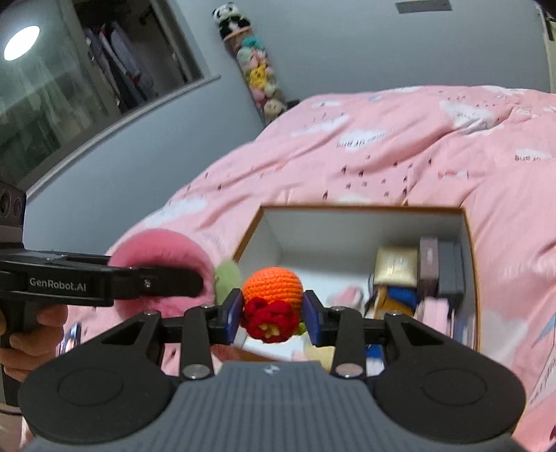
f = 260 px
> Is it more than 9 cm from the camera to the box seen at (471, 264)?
Yes.
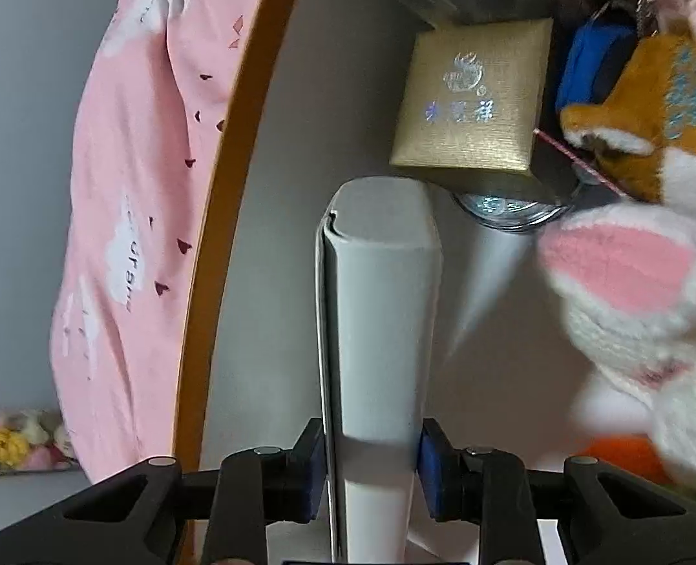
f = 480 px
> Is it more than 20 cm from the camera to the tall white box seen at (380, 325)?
No.
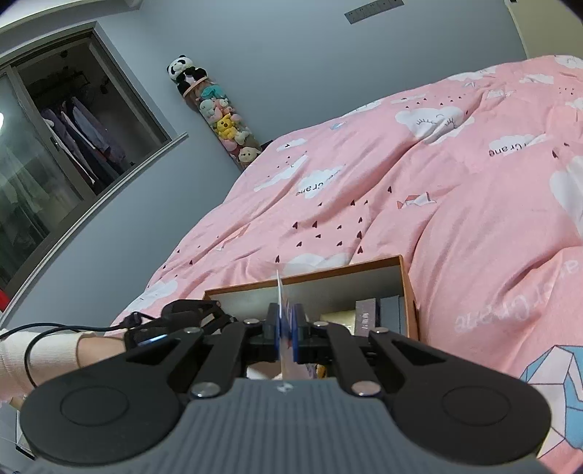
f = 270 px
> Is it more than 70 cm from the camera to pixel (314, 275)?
No.
